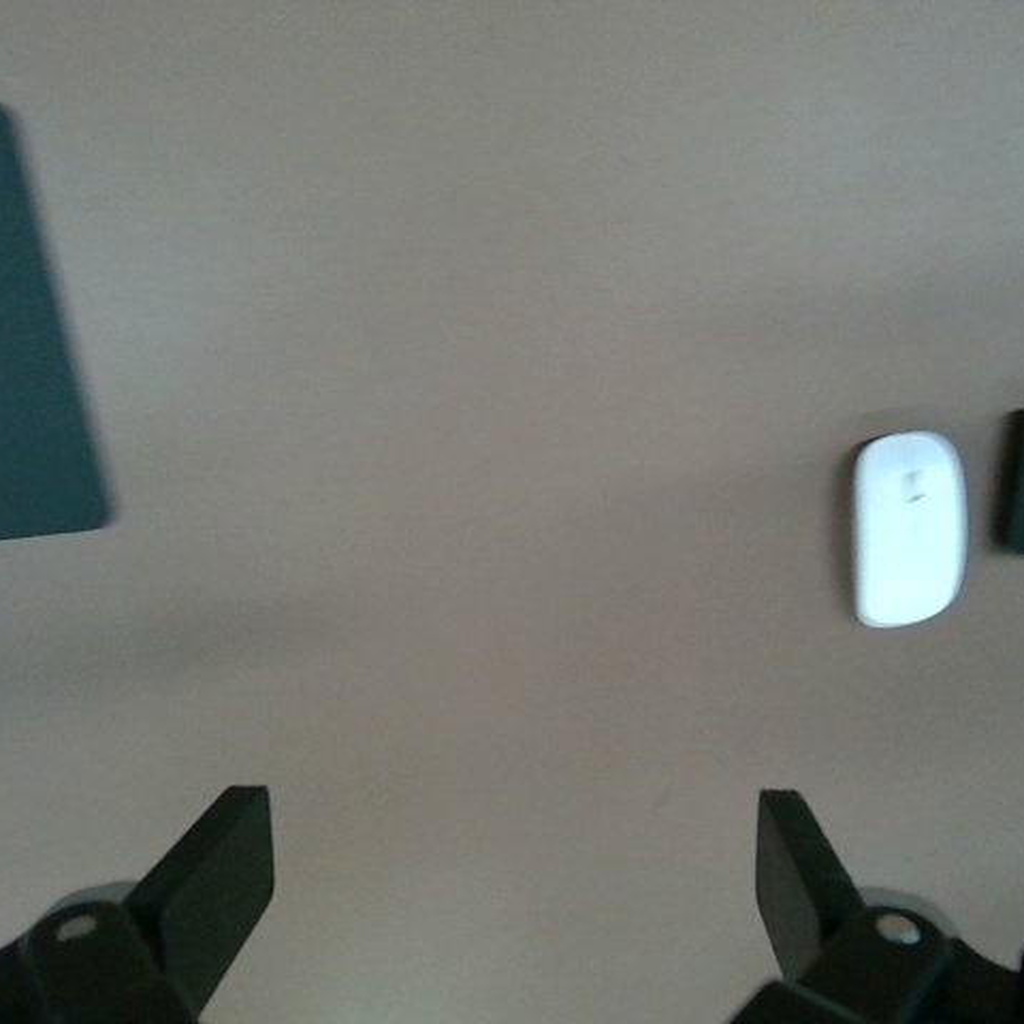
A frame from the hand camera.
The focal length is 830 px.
A gripper closing on the white mouse needs an opening of about sixty-five millimetres.
Tip to tip, the white mouse measures about one hundred ten millimetres.
The distance between the camera and the white mouse comes out to four hundred fifty millimetres.
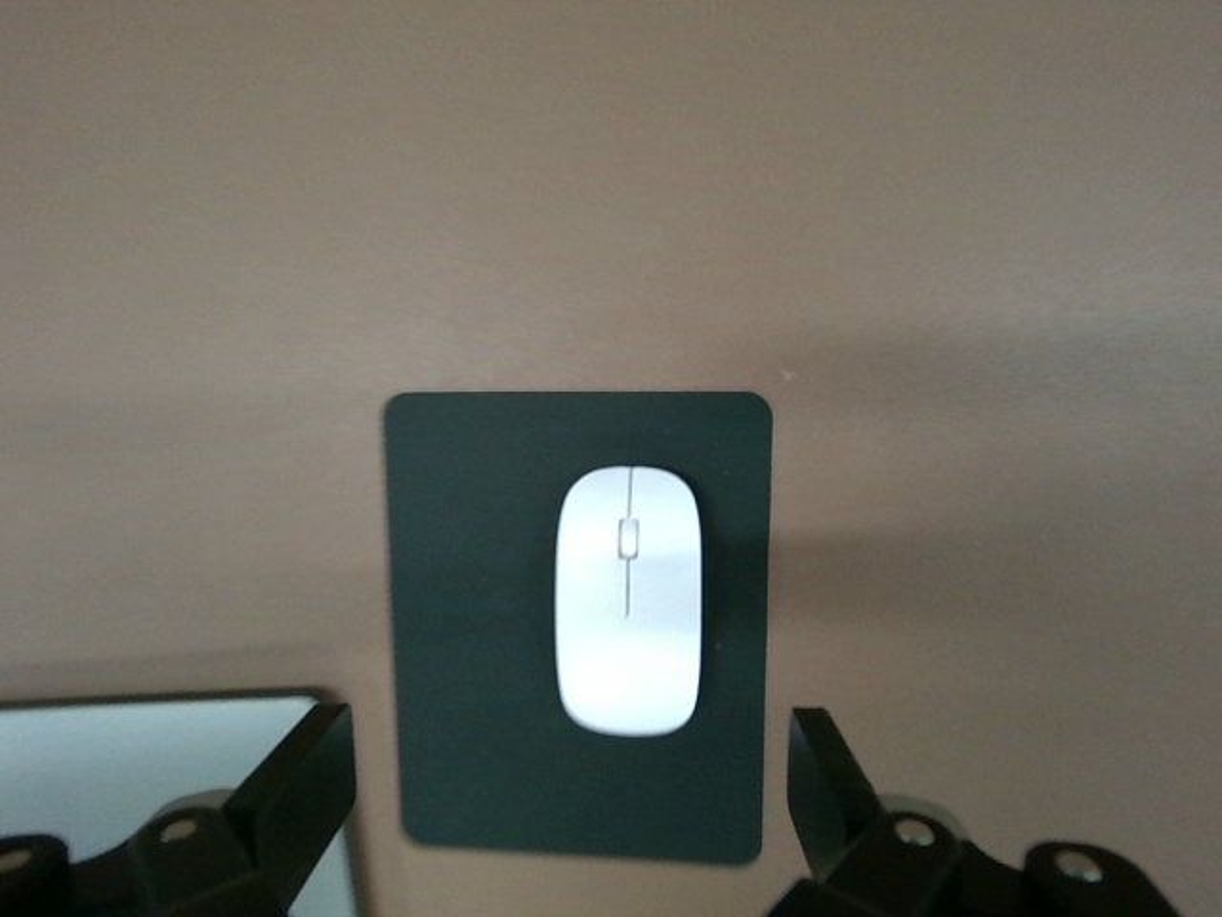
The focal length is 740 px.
The distance between the camera and the white mouse comes out to two hundred eighty-five millimetres.
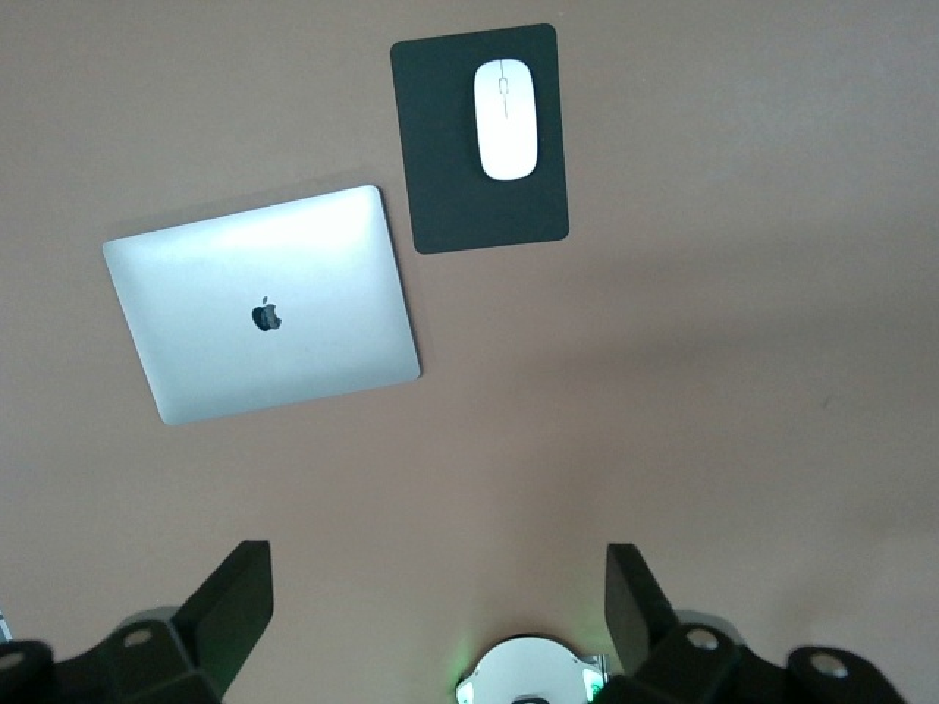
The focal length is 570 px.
The distance between the camera and the mouse comes out to five hundred forty-six millimetres.
